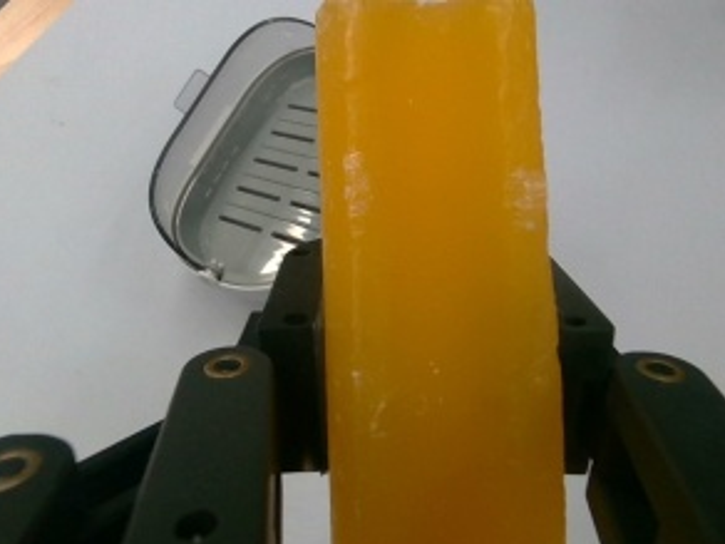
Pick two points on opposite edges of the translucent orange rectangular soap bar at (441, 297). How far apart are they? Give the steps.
Actual size ≈ 3.4 cm
Endpoints: (322, 302), (556, 294)
Size in pixels = sqrt((556 - 322)^2 + (302 - 294)^2) = 234 px
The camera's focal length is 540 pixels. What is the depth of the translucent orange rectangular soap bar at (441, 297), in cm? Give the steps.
Depth = focal length * actual size / size in pixels = 540 * 3.4 / 234 = 7.8 cm
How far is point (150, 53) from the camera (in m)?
0.31
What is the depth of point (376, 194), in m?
0.08
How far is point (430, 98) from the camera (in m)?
0.08
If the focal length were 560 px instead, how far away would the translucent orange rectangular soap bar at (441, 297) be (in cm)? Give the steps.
Depth = focal length * actual size / size in pixels = 560 * 3.4 / 234 = 8.1 cm
